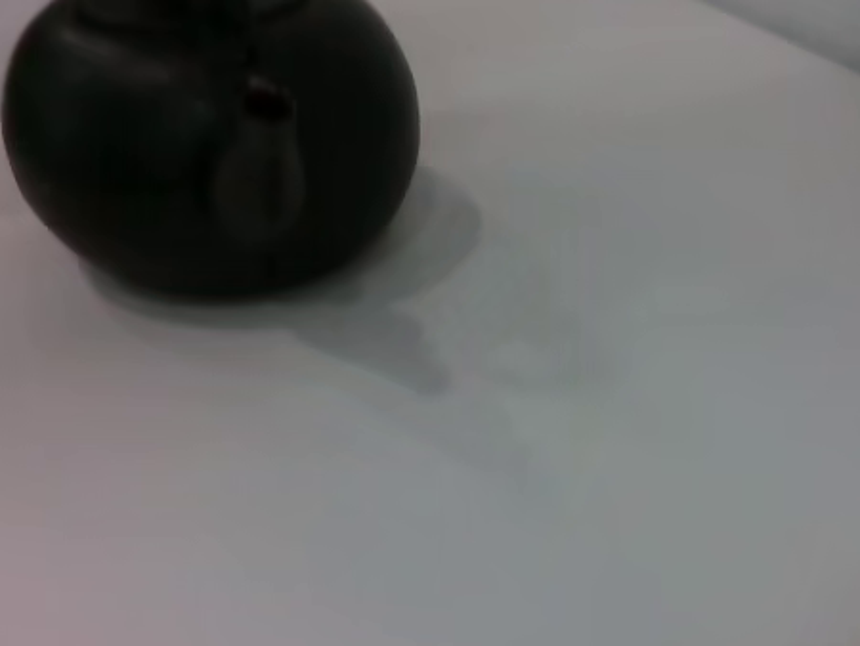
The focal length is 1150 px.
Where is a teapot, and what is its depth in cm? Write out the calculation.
Location: (211, 144)
Opposite edges: (6, 150), (417, 150)
Size in the image = 417 − 6 = 411 px
Physical size ≈ 12.3 cm
Distance from the camera = focal length × physical size / size in the image = 1150 × 12.3 / 411 = 34.4 cm
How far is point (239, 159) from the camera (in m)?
0.30
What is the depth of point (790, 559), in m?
0.28
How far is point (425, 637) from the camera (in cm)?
26.5
